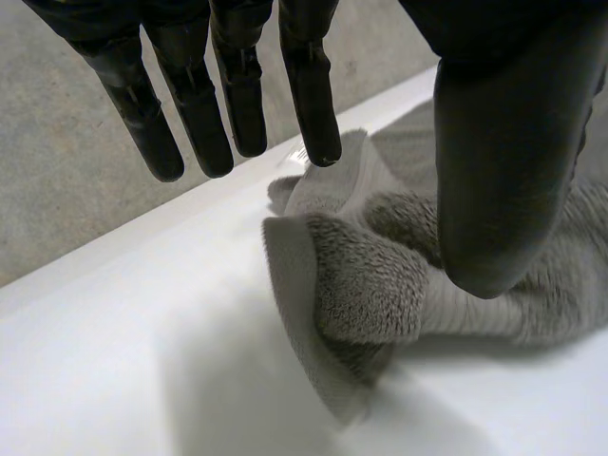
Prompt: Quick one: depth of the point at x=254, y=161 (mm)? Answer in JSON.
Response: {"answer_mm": 654}

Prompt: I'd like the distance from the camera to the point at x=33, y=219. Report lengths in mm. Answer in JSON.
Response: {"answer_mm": 547}

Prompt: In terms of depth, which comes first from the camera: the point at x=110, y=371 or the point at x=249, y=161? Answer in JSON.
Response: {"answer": "point at x=110, y=371"}

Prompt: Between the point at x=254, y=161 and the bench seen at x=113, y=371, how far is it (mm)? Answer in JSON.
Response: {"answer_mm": 459}

